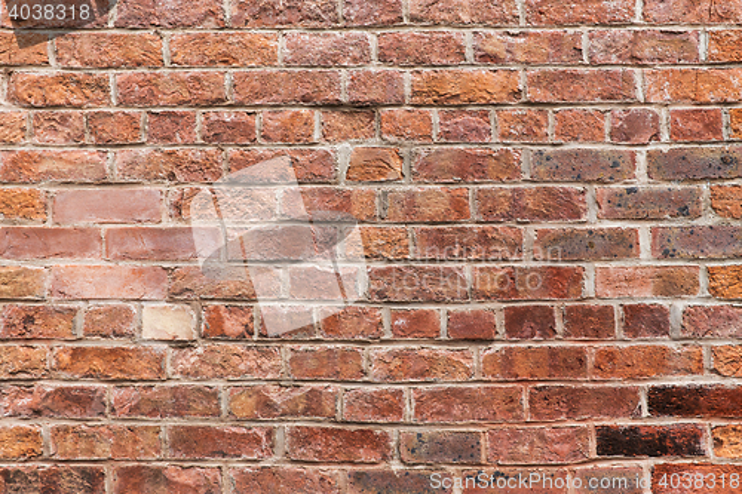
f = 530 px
Let me know the depth of the red brick at (x=109, y=282). Use mm.
Answer:
1035 mm
Need depth of the brick at (x=110, y=362) from the camera. Use mm.
Answer:
1043 mm
How far away from the viewer does the spot at (x=23, y=55) sit in mm?
Answer:
1037 mm
Give me the range from the camera to the spot at (x=480, y=374). Use mm.
Answer:
1034 mm
Find the depth of the spot at (x=573, y=97). Use mm.
Answer:
1026 mm
Is the spot at (x=362, y=74) more distant from the camera than 2300 mm? Answer yes or no.
Answer:
no
